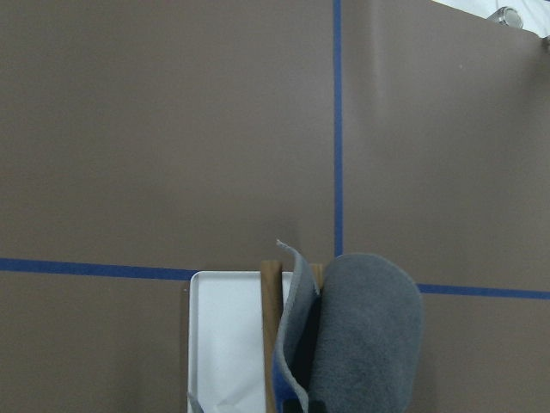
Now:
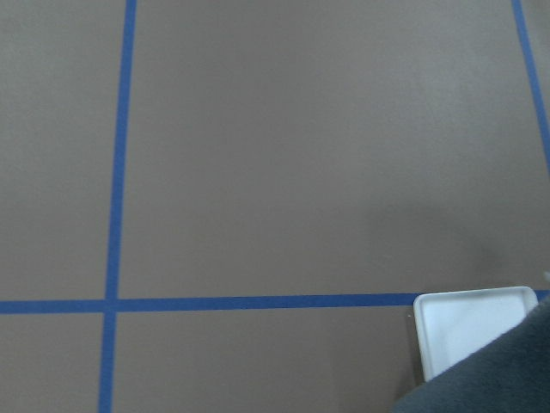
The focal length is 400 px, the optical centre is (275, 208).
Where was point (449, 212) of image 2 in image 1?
[239, 201]
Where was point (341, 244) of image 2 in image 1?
[130, 218]
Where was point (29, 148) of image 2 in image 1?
out of view
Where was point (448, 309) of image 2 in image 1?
[220, 286]
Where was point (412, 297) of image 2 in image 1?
[191, 273]
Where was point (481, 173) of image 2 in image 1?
[276, 171]
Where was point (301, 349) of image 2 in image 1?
[68, 312]
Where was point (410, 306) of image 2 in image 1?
[187, 281]
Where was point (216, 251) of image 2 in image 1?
out of view
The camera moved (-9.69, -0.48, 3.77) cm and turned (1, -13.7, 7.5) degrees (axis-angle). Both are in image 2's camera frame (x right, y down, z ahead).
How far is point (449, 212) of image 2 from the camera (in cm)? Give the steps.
Same point in image 1: (239, 201)
Lens distortion: small
Corrected for the turn = (239, 201) rotated by (-1, 13.7, -7.5) degrees = (335, 206)
Disparity in x = 335 − 449 = -114 px
Pixels from centre = 335 − 275 = 60 px
Depth = (focal length × move right − pixels from centre × move ahead) / disparity = (400 × (-9.69) − 60 × 3.77) / (-114) = (-3876 − 226.2) / (-114) = -4102.2 / (-114) = 36.0 cm
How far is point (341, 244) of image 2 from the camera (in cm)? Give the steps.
Same point in image 1: (130, 218)
Lens distortion: small
Corrected for the turn = (130, 218) rotated by (-1, 13.7, -7.5) degrees = (234, 236)
Disparity in x = 234 − 341 = -107 px
Pixels from centre = 234 − 275 = -41 px
Depth = (focal length × move right − pixels from centre × move ahead) / disparity = (400 × (-9.69) − (-41) × 3.77) / (-107) = (-3876 − (-154.57)) / (-107) = -3721.43 / (-107) = 34.8 cm
